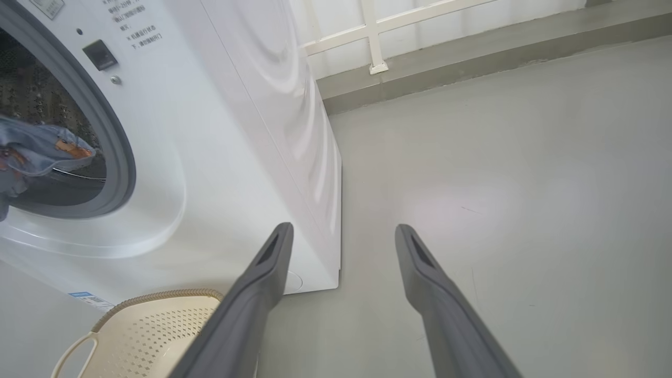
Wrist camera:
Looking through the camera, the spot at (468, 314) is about 68 mm away.
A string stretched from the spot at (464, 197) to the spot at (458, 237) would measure 104 mm.
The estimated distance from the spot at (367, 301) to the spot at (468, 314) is 427 mm.
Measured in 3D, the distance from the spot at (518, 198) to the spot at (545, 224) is 73 mm.
